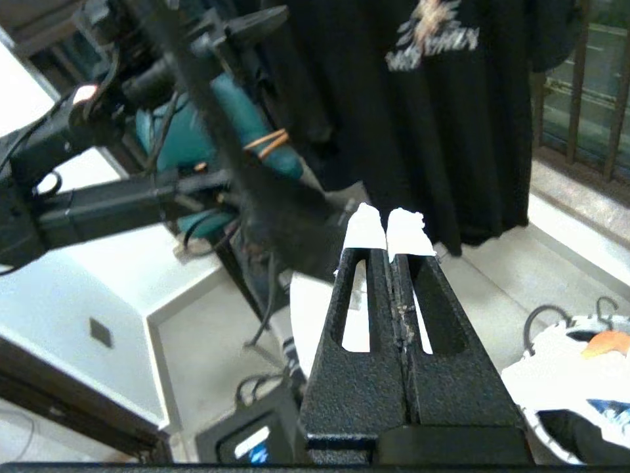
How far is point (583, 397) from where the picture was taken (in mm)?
824

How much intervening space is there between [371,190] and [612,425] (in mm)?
667

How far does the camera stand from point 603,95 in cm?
108.0

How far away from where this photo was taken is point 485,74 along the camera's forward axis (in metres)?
0.74

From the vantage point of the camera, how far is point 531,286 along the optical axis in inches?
56.64

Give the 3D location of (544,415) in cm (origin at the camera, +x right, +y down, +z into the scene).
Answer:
(50.2, 39.1, 87.9)

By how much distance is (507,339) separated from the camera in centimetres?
133.2

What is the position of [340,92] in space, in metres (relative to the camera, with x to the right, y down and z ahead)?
(0.047, -0.249, 0.734)

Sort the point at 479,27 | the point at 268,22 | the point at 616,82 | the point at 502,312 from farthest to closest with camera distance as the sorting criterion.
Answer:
the point at 502,312
the point at 616,82
the point at 479,27
the point at 268,22

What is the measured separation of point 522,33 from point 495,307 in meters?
0.99

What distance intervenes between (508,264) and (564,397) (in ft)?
2.47

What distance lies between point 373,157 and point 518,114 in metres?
0.30

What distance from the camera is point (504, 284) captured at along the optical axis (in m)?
1.48

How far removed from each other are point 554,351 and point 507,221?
0.32m

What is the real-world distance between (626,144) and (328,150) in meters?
0.89

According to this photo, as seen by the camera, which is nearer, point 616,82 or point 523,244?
point 616,82

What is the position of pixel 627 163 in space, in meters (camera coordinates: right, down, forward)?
(0.897, -0.208, 1.138)

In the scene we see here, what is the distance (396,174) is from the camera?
0.83 m

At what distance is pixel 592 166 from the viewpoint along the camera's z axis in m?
1.25

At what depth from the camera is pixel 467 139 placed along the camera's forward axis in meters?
0.81

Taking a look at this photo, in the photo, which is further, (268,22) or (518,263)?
(518,263)

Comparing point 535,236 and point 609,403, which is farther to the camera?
point 535,236

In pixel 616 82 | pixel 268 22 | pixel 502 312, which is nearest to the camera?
pixel 268 22
